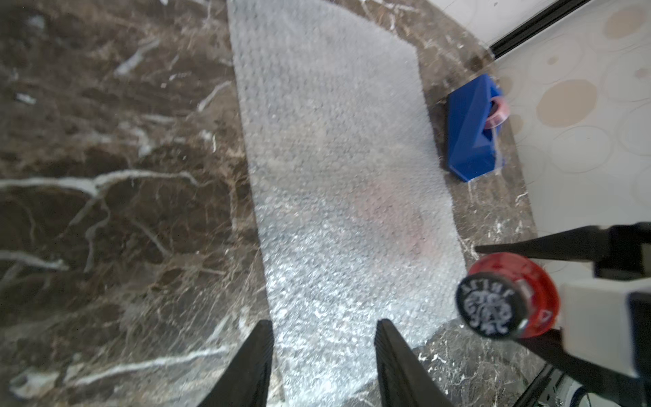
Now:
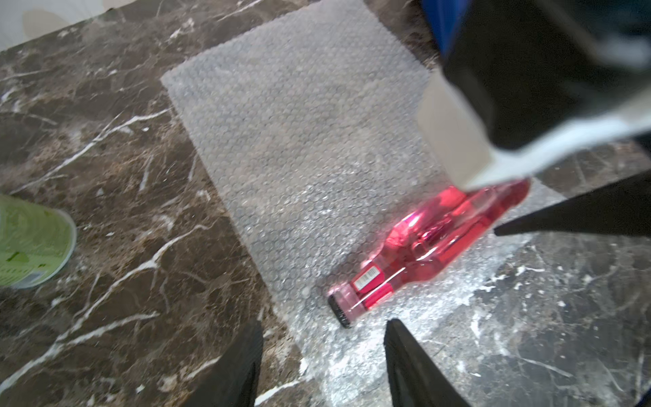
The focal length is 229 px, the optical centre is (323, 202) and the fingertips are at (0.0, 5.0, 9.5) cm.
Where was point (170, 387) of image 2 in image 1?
[36, 391]
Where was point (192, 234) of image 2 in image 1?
[174, 180]
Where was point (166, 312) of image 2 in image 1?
[84, 271]
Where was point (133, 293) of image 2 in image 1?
[31, 216]
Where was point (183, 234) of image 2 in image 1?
[159, 172]
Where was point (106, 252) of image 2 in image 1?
[4, 123]
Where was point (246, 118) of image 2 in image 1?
[298, 89]
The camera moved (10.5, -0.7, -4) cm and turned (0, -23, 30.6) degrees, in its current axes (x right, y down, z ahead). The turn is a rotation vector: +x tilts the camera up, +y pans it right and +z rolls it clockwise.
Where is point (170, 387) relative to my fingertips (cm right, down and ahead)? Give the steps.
Match in image 1: (36, 391)
Lens distortion: small
Corrected for the turn = (36, 391) rotated by (0, 23, -30.6) degrees = (287, 418)
Disparity in x = 287 - 170 = 117 px
Pixels from centre = 287 - 323 = -36 px
Depth = (focal length × move right - pixels from centre × move ahead) / disparity = (229 × 10.5 - (-36) × (-4)) / 117 = (2404.5 - 144) / 117 = 2260.5 / 117 = 19.3 cm
Right of the camera ≈ -13.0 cm
Down from the camera ≈ 14.7 cm
Offset = (right, down, depth) - fingertips = (-13.0, 14.7, 19.3) - (0.0, 5.0, 9.5) = (-13.0, 9.7, 9.8) cm
Would closing now pinch that exact spot? no
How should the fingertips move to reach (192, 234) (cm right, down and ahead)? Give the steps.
Match in image 1: (174, 180)
Lens distortion: small
Corrected for the turn = (174, 180) rotated by (0, 23, -30.6) degrees = (287, 229)
Disparity in x = 287 - 192 = 95 px
Pixels from centre = 287 - 323 = -36 px
Depth = (focal length × move right - pixels from centre × move ahead) / disparity = (229 × 10.5 - (-36) × (-4)) / 95 = (2404.5 - 144) / 95 = 2260.5 / 95 = 23.8 cm
Right of the camera ≈ -13.6 cm
Down from the camera ≈ 3.0 cm
Offset = (right, down, depth) - fingertips = (-13.6, 3.0, 23.8) - (0.0, 5.0, 9.5) = (-13.6, -2.0, 14.3) cm
Would closing now pinch that exact spot? no
